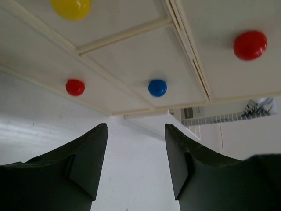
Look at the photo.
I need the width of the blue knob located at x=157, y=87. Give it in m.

0.019 metres

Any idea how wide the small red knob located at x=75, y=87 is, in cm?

1.9 centimetres

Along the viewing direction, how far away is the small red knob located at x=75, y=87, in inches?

7.0 inches

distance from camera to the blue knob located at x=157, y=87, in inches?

6.8 inches

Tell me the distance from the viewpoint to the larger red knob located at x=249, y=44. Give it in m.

0.108 metres

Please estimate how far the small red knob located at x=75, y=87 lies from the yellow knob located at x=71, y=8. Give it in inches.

4.2 inches

